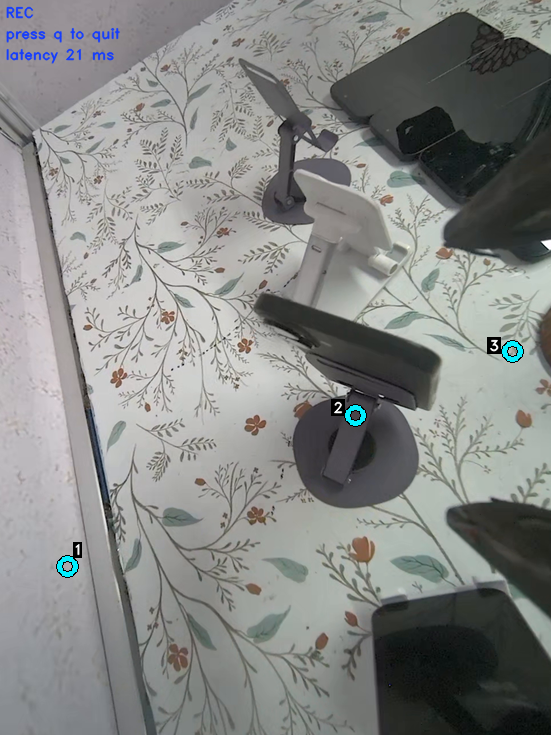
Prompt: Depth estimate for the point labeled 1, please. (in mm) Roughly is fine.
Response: 317

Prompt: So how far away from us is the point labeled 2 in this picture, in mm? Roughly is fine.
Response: 256

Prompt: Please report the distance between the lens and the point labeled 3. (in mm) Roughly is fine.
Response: 287

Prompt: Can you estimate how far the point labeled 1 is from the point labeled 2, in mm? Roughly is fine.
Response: 263

